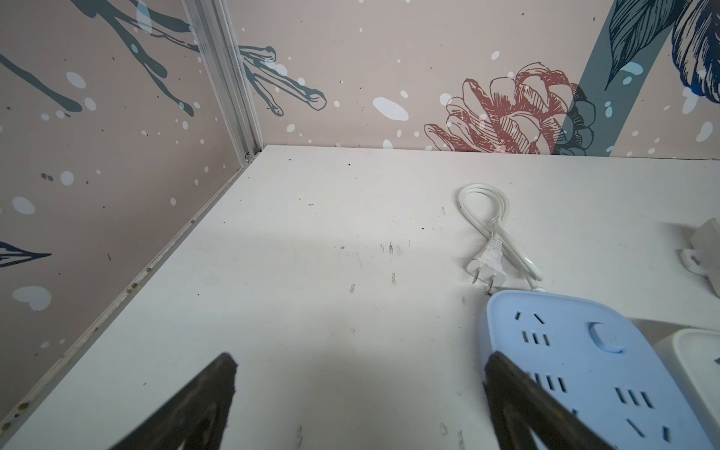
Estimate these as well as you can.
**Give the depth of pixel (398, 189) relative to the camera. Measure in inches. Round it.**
14 in

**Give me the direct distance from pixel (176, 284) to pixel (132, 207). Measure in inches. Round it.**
5 in

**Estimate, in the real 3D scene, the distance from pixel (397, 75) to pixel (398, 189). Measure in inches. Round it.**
7 in

